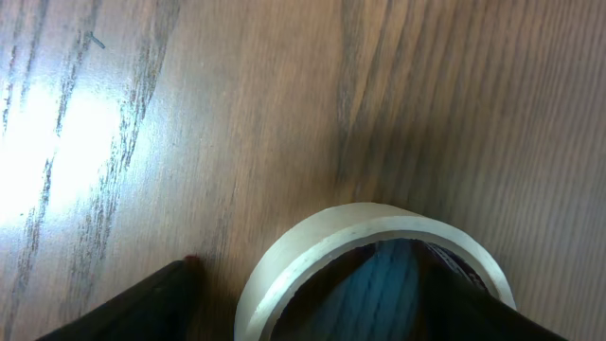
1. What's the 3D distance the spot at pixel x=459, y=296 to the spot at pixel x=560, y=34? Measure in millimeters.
122mm
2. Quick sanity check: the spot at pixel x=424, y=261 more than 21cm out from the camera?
no
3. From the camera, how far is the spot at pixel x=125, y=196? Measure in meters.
0.093m
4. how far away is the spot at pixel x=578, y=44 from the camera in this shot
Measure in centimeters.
12.8cm
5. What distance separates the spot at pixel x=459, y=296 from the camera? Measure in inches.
2.9in
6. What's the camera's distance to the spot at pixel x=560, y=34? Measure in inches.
5.0in
